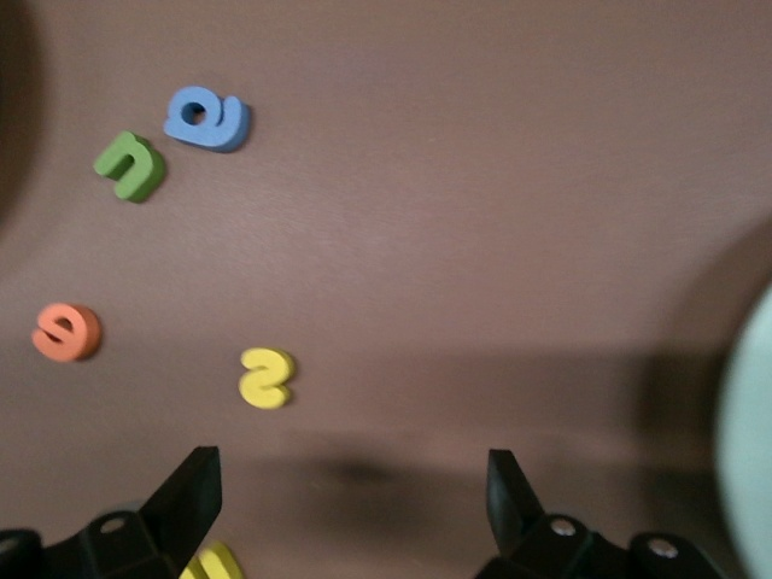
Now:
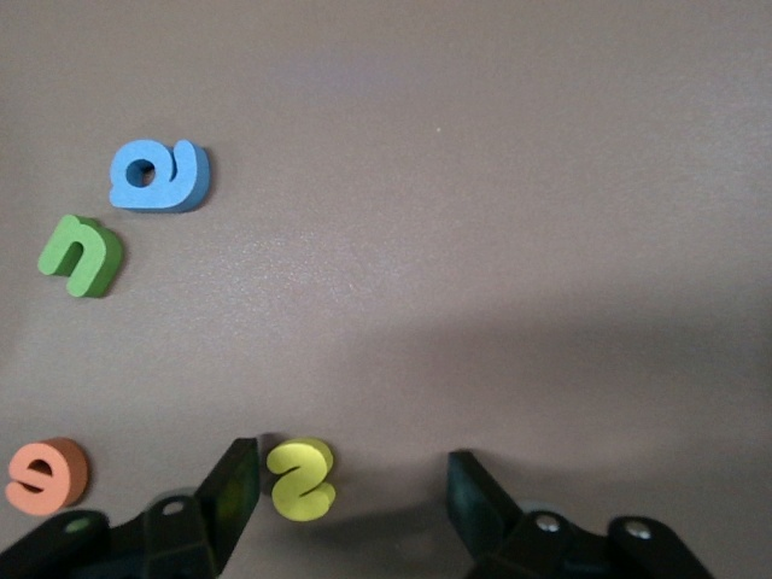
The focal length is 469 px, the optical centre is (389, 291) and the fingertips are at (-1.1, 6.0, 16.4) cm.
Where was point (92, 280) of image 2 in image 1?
[135, 188]
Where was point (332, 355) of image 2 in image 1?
[310, 291]
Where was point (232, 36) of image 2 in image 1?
[289, 21]
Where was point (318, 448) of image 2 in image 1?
[284, 357]
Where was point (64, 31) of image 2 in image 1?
out of view
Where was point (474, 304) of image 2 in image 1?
[426, 278]
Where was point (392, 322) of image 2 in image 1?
[361, 277]
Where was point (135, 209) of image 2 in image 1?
[182, 140]
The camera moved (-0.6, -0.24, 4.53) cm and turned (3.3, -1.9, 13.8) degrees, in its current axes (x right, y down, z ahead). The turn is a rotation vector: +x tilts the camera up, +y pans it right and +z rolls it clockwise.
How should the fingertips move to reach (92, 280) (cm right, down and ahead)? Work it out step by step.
Same point in image 1: (135, 188)
Lens distortion: small
With the camera's turn undone = (135, 188) rotated by (-3.3, 1.9, -13.8) degrees = (143, 277)
Shift in x = 143 - 92 = 51 px
Pixels from centre = 143 - 389 = -246 px
Depth = (focal length * move right - pixels from centre * move ahead) / shift = (469 * (-0.6) - (-246) * 4.53) / 51 = (-281.4 - (-1114.38)) / 51 = 832.98 / 51 = 16.3 cm
Right of the camera = (x - centre x) * depth / focal length = (92 - 389) * 16.3 / 469 = -10.3 cm
Down from the camera = (y - centre y) * depth / focal length = (280 - 291) * 16.3 / 469 = -0.4 cm
Offset = (right, down, depth) - fingertips = (-10.3, -0.4, 16.3) - (-1.1, 6.0, 16.4) = (-9.2, -6.4, -0.1) cm
Between the fingers? no
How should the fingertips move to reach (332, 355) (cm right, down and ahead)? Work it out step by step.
Same point in image 1: (310, 291)
Lens distortion: small
With the camera's turn undone = (310, 291) rotated by (-3.3, 1.9, -13.8) degrees = (331, 335)
Shift in y = 335 - 355 = -20 px
Pixels from centre = 335 - 291 = 44 px
Depth = (focal length * move down - pixels from centre * move ahead) / shift = (469 * (-0.24) - 44 * 4.53) / (-20) = (-112.56 - 199.32) / (-20) = -311.88 / (-20) = 15.6 cm
Right of the camera = (x - centre x) * depth / focal length = (332 - 389) * 15.6 / 469 = -1.9 cm
Down from the camera = (y - centre y) * depth / focal length = (355 - 291) * 15.6 / 469 = 2.1 cm
Offset = (right, down, depth) - fingertips = (-1.9, 2.1, 15.6) - (-1.1, 6.0, 16.4) = (-0.8, -3.9, -0.8) cm
Between the fingers? no
